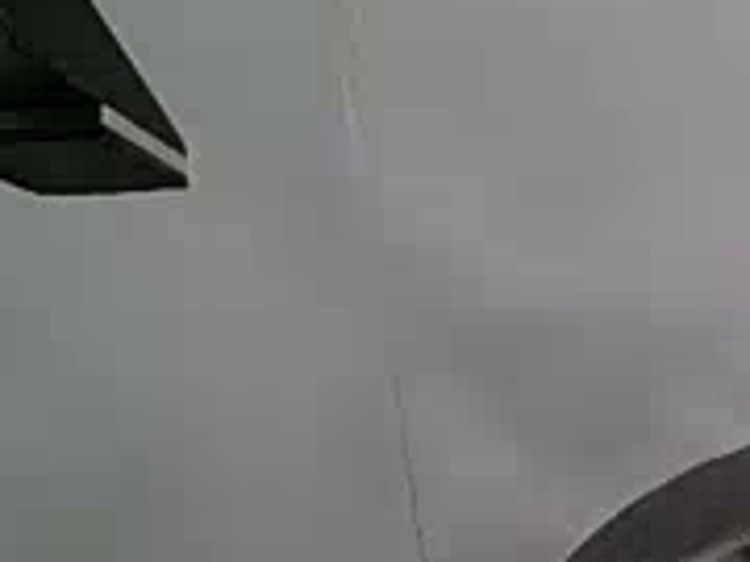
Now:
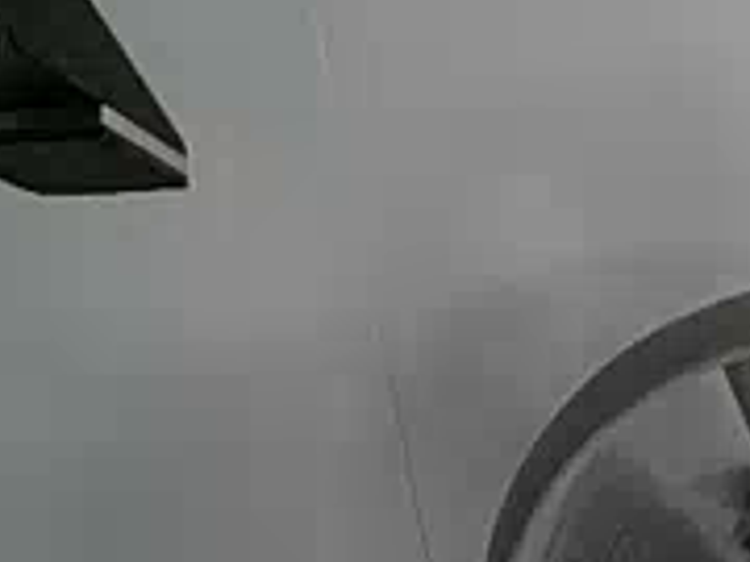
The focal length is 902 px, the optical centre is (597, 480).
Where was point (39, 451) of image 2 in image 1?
[52, 488]
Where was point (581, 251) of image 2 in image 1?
[593, 317]
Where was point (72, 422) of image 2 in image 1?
[87, 461]
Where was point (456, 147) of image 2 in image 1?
[476, 214]
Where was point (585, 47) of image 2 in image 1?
[605, 125]
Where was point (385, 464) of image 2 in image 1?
[392, 512]
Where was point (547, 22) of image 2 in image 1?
[570, 100]
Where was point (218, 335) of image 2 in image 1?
[235, 382]
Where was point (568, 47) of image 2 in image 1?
[589, 124]
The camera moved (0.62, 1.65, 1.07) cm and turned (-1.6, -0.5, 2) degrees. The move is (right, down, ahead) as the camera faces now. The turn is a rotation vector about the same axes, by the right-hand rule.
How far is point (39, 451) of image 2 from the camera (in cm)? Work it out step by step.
In image 1: (52, 488)
Lens distortion: small
With the camera's turn undone = (52, 488) rotated by (1.6, 0.5, -2) degrees = (63, 482)
Shift in y = 482 - 451 = 31 px
Pixels from centre = 482 - 480 = 2 px
Depth = (focal length * move down - pixels from centre * move ahead) / shift = (902 * 1.65 - 2 * 1.07) / 31 = (1488.3 - 2.14) / 31 = 1486.16 / 31 = 47.9 cm
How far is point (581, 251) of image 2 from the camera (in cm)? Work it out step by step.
In image 1: (593, 317)
Lens distortion: small
With the camera's turn undone = (593, 317) rotated by (1.6, 0.5, -2) degrees = (595, 291)
Shift in y = 291 - 251 = 40 px
Pixels from centre = 291 - 480 = -189 px
Depth = (focal length * move down - pixels from centre * move ahead) / shift = (902 * 1.65 - (-189) * 1.07) / 40 = (1488.3 - (-202.23)) / 40 = 1690.53 / 40 = 42.3 cm
